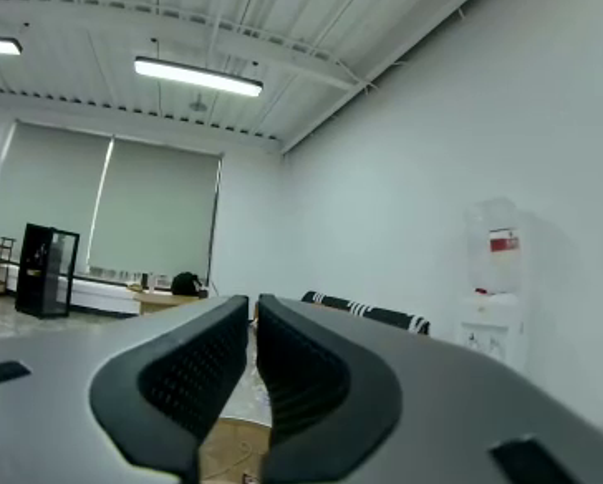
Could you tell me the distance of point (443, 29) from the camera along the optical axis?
1.40 meters

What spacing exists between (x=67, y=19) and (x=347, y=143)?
2.91 metres

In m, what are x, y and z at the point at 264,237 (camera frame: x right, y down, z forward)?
(-0.546, -0.052, 3.717)

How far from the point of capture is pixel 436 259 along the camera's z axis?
1686 mm

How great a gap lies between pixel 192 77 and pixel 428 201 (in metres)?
2.12

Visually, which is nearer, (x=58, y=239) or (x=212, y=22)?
(x=212, y=22)

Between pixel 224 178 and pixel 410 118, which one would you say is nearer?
pixel 410 118

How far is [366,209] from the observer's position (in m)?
2.29

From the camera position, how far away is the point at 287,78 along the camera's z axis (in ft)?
7.34

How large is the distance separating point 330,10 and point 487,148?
1.50 m

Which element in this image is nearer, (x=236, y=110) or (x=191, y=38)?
(x=191, y=38)

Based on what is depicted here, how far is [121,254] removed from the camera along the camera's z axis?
2942mm

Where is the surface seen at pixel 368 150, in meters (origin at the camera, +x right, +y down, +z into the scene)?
(0.655, -0.838, 2.252)

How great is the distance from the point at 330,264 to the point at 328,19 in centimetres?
232.6

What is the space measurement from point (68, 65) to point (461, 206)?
12.970 feet

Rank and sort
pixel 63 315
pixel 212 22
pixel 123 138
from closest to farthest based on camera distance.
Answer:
1. pixel 212 22
2. pixel 63 315
3. pixel 123 138

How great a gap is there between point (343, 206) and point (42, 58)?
379.7cm

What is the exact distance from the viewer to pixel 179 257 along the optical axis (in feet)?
10.90

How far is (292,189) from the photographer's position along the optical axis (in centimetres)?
359.6

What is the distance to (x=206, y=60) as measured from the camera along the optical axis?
1.74m

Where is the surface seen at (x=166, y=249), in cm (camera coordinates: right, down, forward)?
(-186.2, 17.2, 323.1)

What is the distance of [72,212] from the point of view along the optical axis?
2.58 meters

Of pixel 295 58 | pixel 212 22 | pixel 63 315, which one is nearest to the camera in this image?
pixel 212 22
